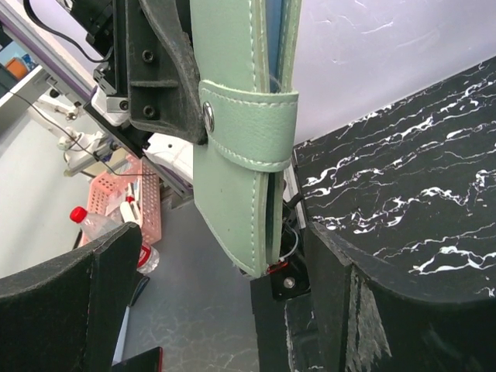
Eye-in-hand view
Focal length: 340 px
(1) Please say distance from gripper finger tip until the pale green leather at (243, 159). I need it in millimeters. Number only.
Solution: 59
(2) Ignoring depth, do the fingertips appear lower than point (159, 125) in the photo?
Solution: yes
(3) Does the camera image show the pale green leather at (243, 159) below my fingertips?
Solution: no
